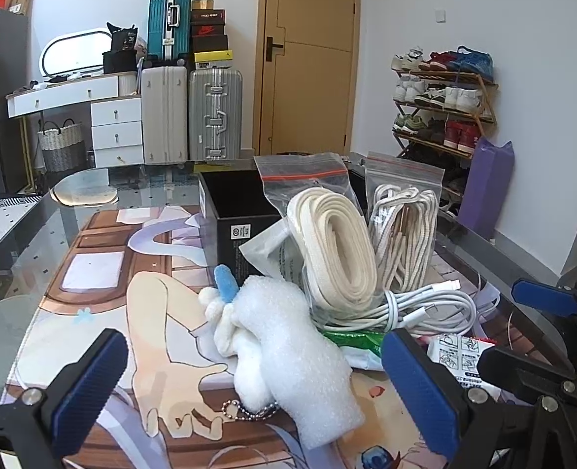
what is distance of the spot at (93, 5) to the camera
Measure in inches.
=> about 55.9 inches
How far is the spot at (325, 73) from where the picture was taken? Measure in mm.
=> about 2398 millimetres
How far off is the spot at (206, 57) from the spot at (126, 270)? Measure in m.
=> about 1.932 metres
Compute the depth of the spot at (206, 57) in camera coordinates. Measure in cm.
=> about 170.9 centimetres
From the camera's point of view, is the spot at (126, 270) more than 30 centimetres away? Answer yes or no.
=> no
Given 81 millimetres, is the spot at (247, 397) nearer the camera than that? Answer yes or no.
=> no
